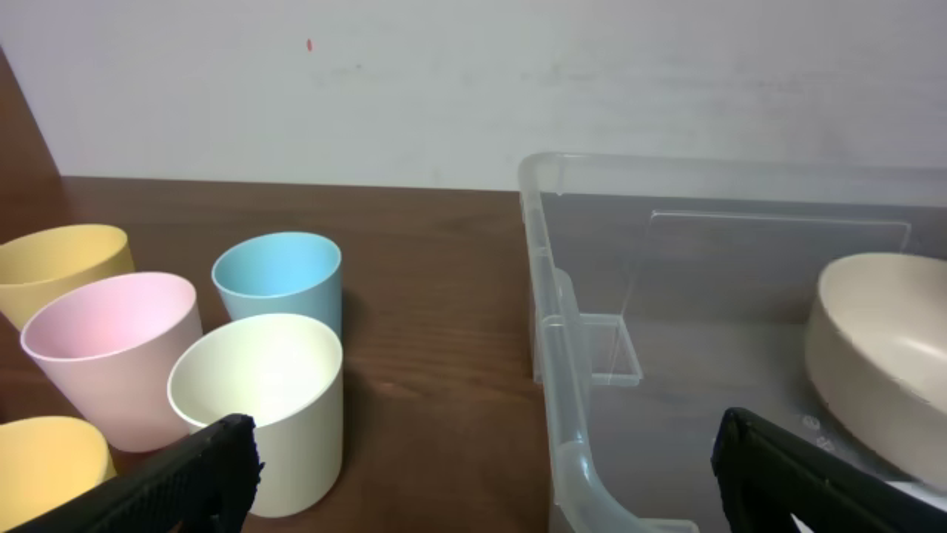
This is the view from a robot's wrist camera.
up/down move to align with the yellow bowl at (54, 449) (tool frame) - 8.4 centimeters down
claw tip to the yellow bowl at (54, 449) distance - 21.0 centimeters
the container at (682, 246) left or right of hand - right
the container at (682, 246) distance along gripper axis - 25.1 centimeters
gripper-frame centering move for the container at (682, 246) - 15.1 centimeters right; 6.8 centimeters down
